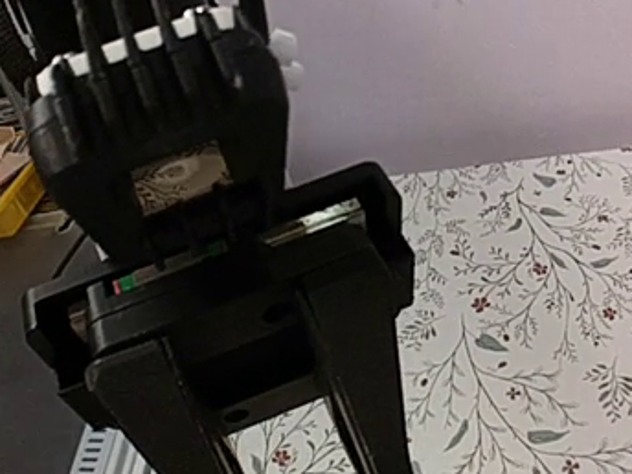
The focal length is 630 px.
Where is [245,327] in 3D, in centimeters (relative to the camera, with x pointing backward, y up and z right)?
(-14.6, -2.1, -1.7)

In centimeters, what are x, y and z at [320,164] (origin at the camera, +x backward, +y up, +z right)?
(-84.8, 9.8, 0.6)

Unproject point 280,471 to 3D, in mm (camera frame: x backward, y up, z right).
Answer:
(-505, -198, -31)

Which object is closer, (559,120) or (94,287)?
(94,287)

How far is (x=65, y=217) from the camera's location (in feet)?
2.926

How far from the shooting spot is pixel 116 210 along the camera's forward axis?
9.0cm

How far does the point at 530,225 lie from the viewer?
0.660m

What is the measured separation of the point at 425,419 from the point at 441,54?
440mm

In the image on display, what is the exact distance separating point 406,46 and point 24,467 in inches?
24.97

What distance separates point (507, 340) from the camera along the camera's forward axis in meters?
0.552

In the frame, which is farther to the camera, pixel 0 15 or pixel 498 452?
pixel 498 452

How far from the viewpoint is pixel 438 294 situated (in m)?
0.618

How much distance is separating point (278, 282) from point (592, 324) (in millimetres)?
484

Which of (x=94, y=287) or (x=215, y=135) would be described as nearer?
(x=215, y=135)

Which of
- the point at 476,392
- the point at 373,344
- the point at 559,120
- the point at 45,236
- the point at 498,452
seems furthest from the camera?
the point at 45,236

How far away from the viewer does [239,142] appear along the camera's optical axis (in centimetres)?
8.7

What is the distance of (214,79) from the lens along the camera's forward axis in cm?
7.6

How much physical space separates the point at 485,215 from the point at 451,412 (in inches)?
10.26

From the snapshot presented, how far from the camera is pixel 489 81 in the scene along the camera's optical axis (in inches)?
29.38

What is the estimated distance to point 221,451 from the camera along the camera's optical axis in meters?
0.127

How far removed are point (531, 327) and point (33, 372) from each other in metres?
0.535

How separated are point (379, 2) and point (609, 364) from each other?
0.468 m

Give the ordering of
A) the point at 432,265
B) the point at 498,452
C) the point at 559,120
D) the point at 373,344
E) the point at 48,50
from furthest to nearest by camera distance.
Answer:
the point at 559,120
the point at 432,265
the point at 498,452
the point at 48,50
the point at 373,344
